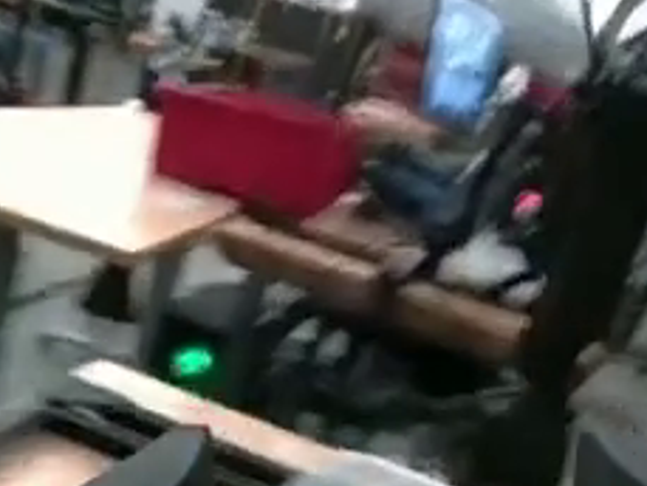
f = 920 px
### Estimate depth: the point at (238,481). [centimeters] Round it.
approx. 76 cm

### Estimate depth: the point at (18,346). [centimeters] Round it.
approx. 306 cm

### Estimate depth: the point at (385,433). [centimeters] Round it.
approx. 253 cm

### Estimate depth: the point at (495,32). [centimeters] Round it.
approx. 329 cm

